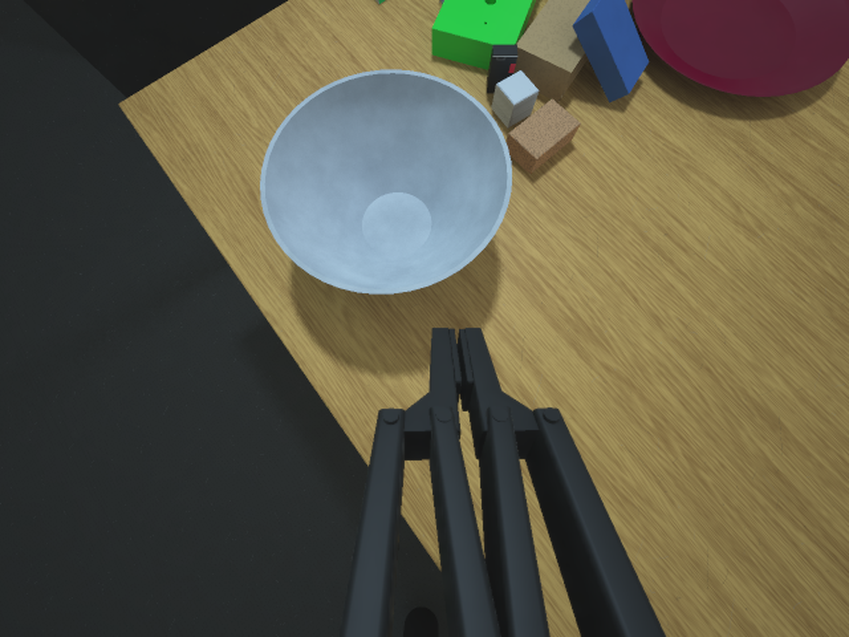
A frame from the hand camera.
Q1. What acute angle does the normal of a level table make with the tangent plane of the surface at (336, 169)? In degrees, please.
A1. 39 degrees.

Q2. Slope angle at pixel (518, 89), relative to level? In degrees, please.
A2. 0 degrees.

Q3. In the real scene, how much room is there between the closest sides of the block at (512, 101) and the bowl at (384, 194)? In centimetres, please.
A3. 10 cm.

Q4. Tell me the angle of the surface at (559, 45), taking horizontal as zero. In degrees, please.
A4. 0 degrees.

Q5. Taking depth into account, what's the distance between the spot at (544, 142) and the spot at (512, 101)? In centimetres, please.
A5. 6 cm.

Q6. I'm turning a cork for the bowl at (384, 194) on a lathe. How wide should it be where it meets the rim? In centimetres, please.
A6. 22 cm.

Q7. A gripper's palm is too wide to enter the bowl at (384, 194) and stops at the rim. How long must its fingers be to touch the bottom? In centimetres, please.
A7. 9 cm.

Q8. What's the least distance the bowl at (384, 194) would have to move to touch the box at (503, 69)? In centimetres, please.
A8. 12 cm.

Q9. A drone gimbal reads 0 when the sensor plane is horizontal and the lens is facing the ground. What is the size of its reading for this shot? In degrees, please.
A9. 12 degrees.

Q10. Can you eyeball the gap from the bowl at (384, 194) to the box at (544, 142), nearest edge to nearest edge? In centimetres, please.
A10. 8 cm.

